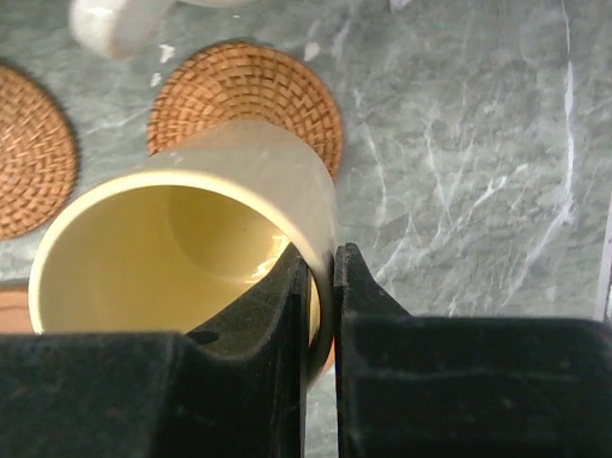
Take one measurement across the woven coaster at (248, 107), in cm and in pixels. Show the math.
Real size ≈ 9.8 cm
Opposite edges: (159, 93), (339, 115)
Apparent size = √((339 - 159)² + (115 - 93)²) = 181 px
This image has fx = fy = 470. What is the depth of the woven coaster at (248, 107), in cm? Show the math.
Distance = focal length · real size / apparent size = 470 · 9.8 / 181 = 25.4 cm
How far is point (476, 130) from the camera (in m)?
0.285
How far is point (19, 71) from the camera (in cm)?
24.3
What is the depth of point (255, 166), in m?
0.137
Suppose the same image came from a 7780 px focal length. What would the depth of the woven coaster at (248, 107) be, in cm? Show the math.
Distance = focal length · real size / apparent size = 7780 · 9.8 / 181 = 421.2 cm
